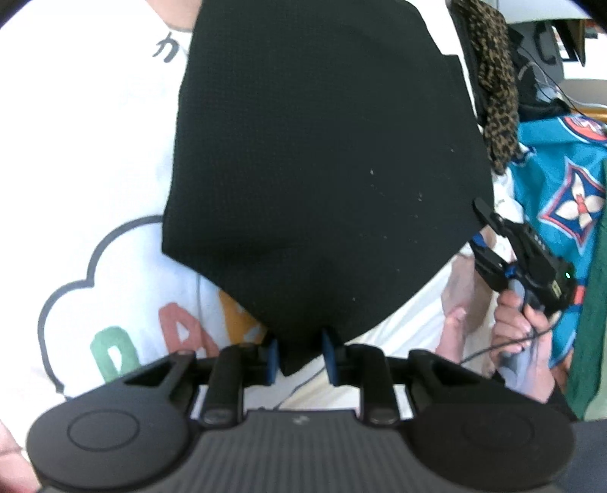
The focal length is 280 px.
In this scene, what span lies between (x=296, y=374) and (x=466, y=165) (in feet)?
0.853

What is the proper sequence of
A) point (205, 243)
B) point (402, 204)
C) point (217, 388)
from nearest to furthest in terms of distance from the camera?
1. point (217, 388)
2. point (205, 243)
3. point (402, 204)

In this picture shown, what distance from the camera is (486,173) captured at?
273 mm

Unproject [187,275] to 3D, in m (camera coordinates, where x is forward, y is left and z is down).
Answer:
(0.116, 0.050, 0.003)

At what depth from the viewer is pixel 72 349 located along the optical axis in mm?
84

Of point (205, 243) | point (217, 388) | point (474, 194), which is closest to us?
point (217, 388)

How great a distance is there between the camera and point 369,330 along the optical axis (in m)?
0.187

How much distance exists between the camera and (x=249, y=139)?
12.3cm

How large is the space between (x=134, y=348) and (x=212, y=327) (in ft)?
0.126

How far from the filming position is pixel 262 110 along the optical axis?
0.124 m

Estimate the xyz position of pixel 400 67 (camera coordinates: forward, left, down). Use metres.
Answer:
(0.175, -0.081, -0.164)

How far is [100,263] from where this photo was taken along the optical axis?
9.2 cm

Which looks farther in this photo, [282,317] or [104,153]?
[282,317]

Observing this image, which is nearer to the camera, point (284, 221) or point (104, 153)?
point (104, 153)

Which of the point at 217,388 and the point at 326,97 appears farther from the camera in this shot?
the point at 326,97

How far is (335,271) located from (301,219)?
1.46 inches

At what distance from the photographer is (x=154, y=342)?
108 mm

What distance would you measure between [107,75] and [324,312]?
168 millimetres

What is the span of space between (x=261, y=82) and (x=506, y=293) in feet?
0.996

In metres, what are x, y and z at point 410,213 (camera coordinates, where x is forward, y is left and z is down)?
(0.197, -0.082, -0.042)

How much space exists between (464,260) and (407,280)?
0.474 feet

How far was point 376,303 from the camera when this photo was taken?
18.6 cm

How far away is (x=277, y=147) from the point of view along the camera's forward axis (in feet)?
0.434
